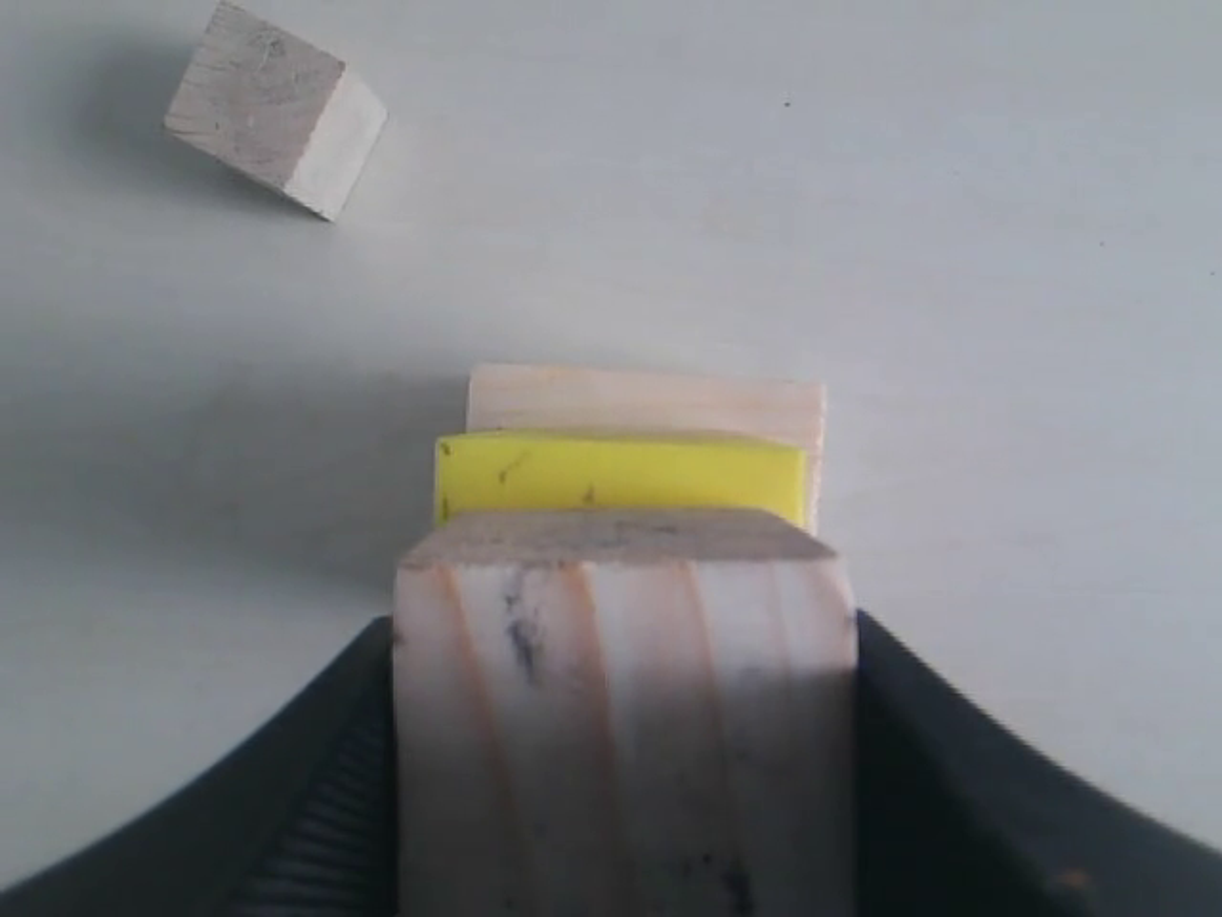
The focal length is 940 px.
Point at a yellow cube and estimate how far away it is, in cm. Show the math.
Position in the image: (615, 480)
Edges: (436, 477), (804, 480)
Size in the image = √((804 - 436)² + (480 - 477)²) = 368 px
True size ≈ 5.9 cm
Distance from the camera = focal length · true size / size in the image = 940 · 5.9 / 368 = 15.1 cm
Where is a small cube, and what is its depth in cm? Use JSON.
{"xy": [277, 107], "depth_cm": 24.7}
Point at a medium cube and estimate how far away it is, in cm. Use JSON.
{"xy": [625, 726], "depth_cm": 9.8}
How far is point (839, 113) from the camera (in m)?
0.28
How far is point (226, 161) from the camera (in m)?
0.25
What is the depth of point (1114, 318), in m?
0.28
